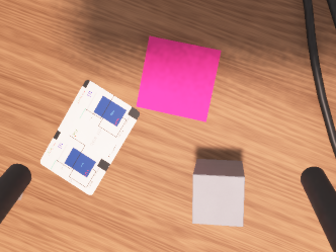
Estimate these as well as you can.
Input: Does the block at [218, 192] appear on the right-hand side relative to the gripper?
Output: yes
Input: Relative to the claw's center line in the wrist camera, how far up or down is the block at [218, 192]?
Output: down 8.3cm
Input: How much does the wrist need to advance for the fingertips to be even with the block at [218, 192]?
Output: 9.5cm
